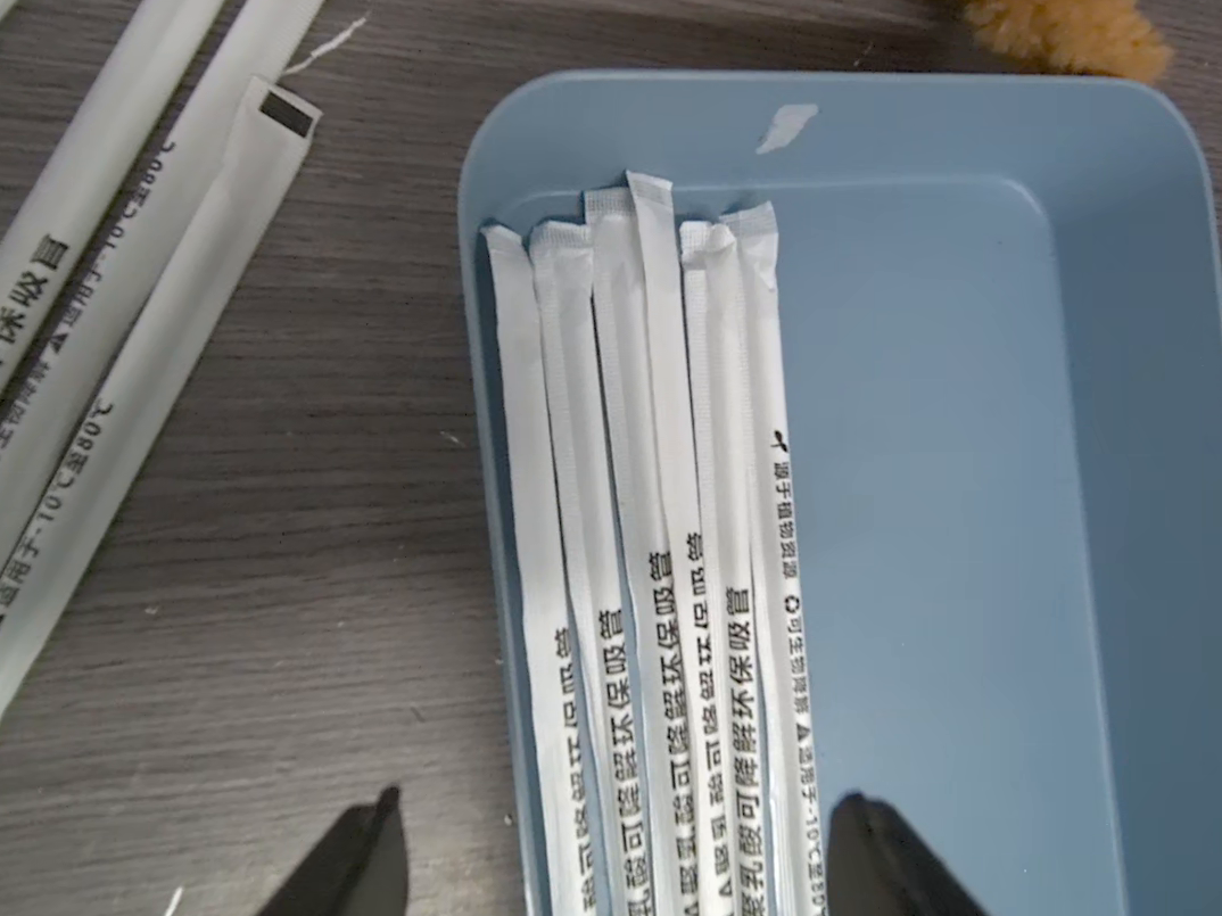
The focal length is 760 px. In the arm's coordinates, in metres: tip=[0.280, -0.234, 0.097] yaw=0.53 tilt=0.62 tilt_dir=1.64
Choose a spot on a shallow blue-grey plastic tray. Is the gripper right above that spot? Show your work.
Shallow blue-grey plastic tray: pixel (1010, 390)
Spot straight below the gripper: (499, 704)
Offset right in the image ≈ 0.144 m
Offset up in the image ≈ 0.068 m
Image right, in the arm's axes = (cos(yaw), sin(yaw)) = (cos(0.53), sin(0.53)) = (0.863, 0.506)
Image up, in the arm's axes = (-sin(yaw), cos(yaw)) = (-0.506, 0.863)
Move = offset right * image right + offset up * image up = 0.144 * (0.863, 0.506) + 0.068 * (-0.506, 0.863) = (0.090, 0.132) m
Target = tip + move = (0.280, -0.234) + (0.090, 0.132) = (0.370, -0.102) m
Length of the move = sqrt(0.090^2 + 0.132^2) = 0.160 m
Lined up (within 0.02 m)? 0.160 >= 0.02, so no
